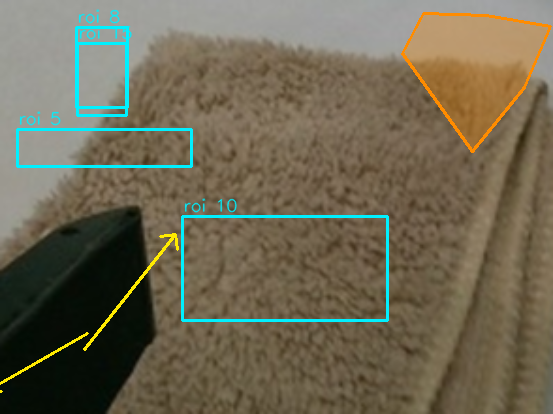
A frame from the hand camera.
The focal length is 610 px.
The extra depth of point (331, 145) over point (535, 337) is 3.3 cm.
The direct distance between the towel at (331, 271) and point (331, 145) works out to 3.4 cm.
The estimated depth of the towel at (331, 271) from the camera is 13.6 cm.
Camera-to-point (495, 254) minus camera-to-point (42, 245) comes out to 4.3 cm.
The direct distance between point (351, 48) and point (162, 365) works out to 11.2 cm.
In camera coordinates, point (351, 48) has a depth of 19.1 cm.
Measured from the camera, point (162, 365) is 13.4 cm away.
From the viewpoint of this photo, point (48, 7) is 25.8 cm away.
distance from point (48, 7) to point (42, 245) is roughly 20.3 cm
